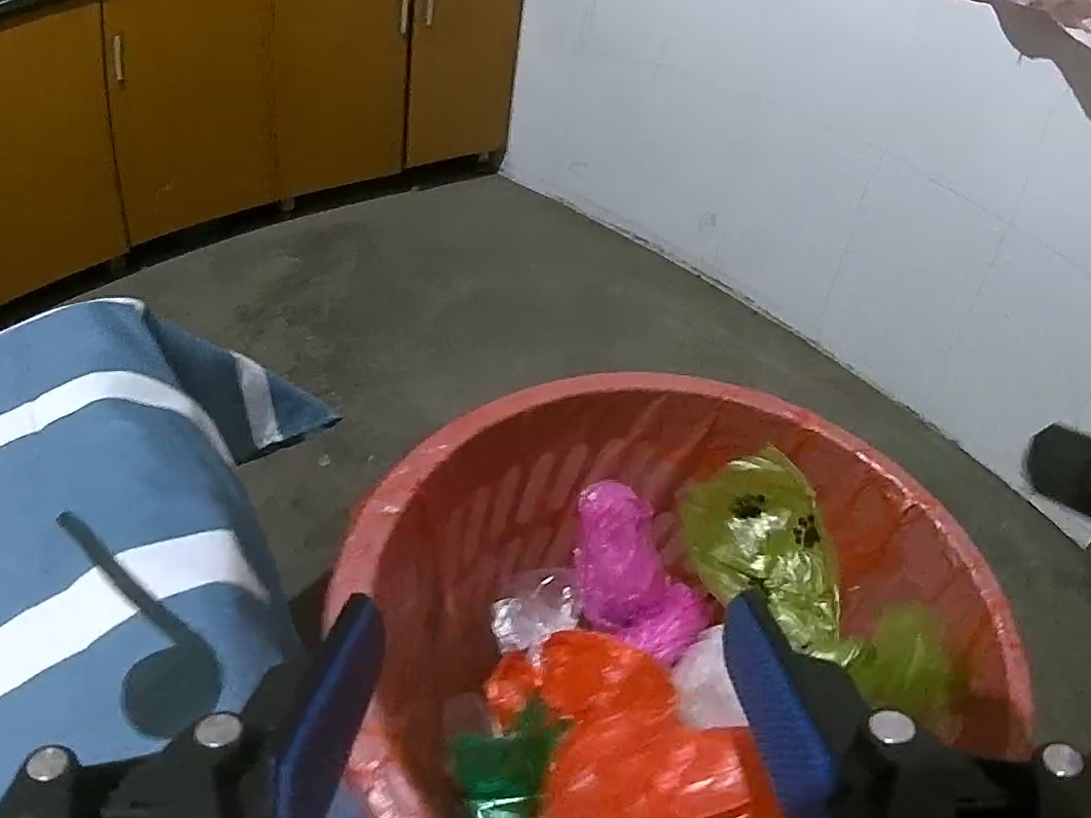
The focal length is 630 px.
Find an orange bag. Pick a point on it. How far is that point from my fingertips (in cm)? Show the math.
Where the fingertips would meet: at (556, 614), depth ~ 13.1 cm
Orange bag: at (585, 675), depth ~ 24.2 cm
Forward = object depth - fingertip depth = 24.2 - 13.1 = 11.1 cm
Right of the fingertips ~ 1.2 cm
Down from the fingertips ~ 5.6 cm
Straight-line distance = sqrt(forward**2 + right**2 + down**2) = sqrt(11.1**2 + 1.2**2 + 5.6**2) = 12.5 cm
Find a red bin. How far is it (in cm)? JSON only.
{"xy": [476, 508], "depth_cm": 28.4}
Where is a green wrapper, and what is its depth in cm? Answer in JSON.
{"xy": [751, 522], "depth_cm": 28.5}
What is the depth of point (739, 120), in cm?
123.4
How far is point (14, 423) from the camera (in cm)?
22.4
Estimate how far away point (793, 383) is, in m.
1.227
